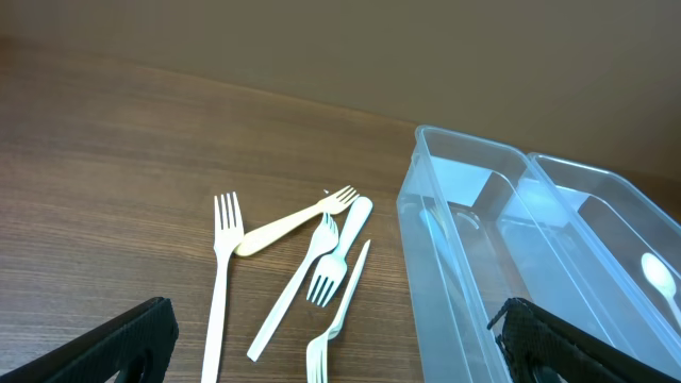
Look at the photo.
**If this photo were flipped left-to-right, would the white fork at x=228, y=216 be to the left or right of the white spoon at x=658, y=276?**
right

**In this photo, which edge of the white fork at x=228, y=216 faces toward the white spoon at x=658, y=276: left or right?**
right

